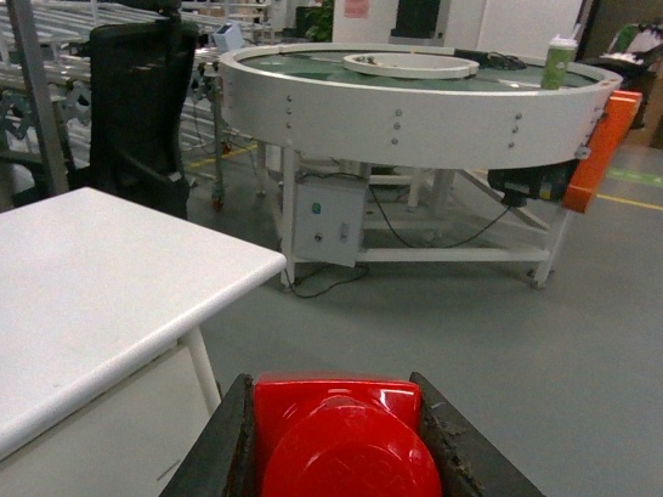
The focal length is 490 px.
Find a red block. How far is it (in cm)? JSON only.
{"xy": [341, 469], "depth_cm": 7.0}
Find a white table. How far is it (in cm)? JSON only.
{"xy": [33, 305], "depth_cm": 60.2}
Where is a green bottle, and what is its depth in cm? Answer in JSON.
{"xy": [560, 61], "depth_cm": 170.8}
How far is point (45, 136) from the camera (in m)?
1.188
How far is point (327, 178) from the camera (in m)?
1.861
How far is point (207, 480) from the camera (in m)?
0.069
